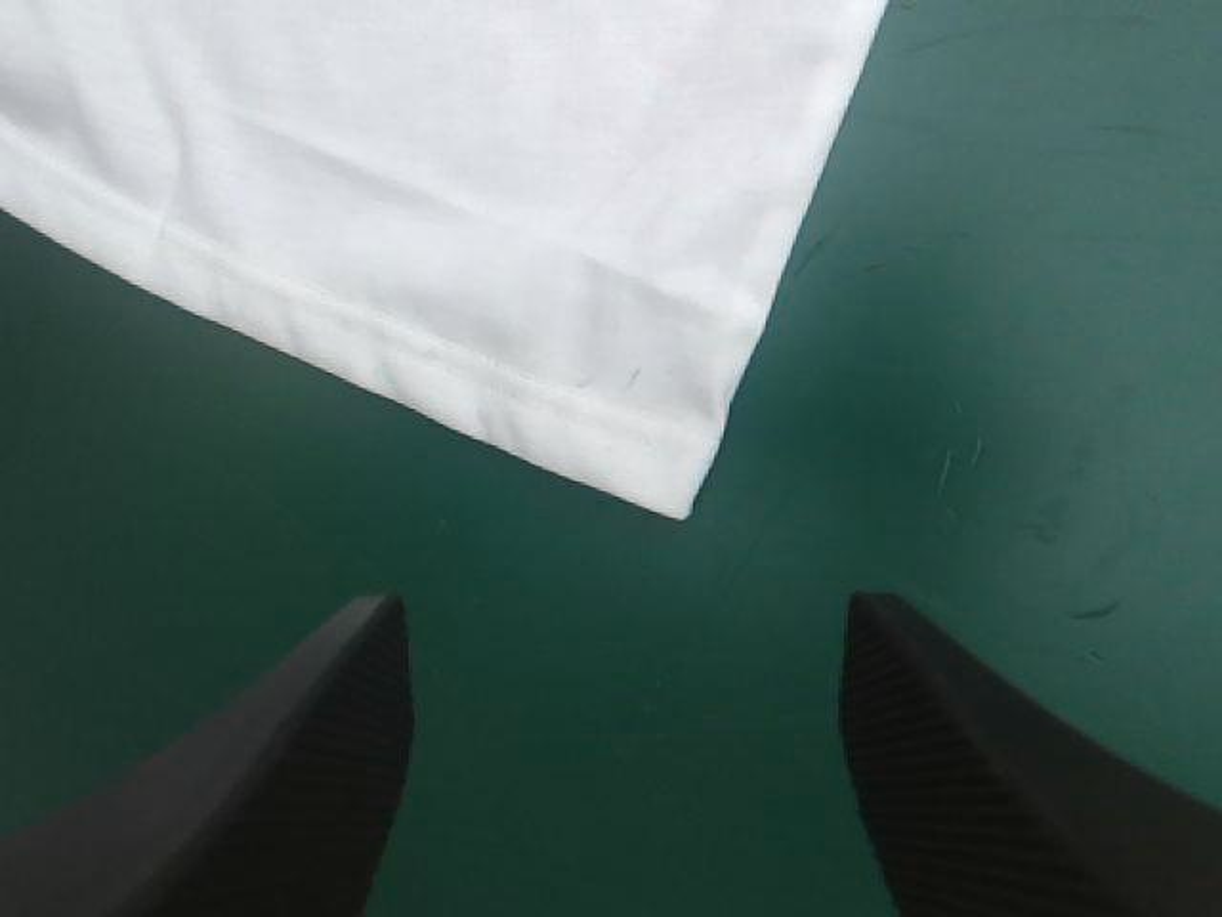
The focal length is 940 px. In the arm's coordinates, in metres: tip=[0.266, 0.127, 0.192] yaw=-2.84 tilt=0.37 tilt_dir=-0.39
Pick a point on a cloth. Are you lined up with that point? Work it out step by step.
Cloth: at (516, 214)
Going straight down, the gripper lands at: (748, 486)
Gap right in the image ≈ -0.059 m
Gap up in the image ≈ 0.066 m
Image right, in the arm's axes = (cos(yaw), sin(yaw)) = (cos(-2.84), sin(-2.84)) = (-0.955, -0.297)
Image up, in the arm's axes = (-sin(yaw), cos(yaw)) = (0.297, -0.955)
Move = gap right × image right + gap up × image up = -0.059 × (-0.955, -0.297) + 0.066 × (0.297, -0.955) = (0.076, -0.046) m
Target = tip + move = (0.266, 0.127) + (0.076, -0.046) = (0.342, 0.081) m
Length of the move = √(0.076² + (-0.046)²) = 0.089 m
Lined up (within 0.02 m)? 0.089 ≥ 0.02, so no
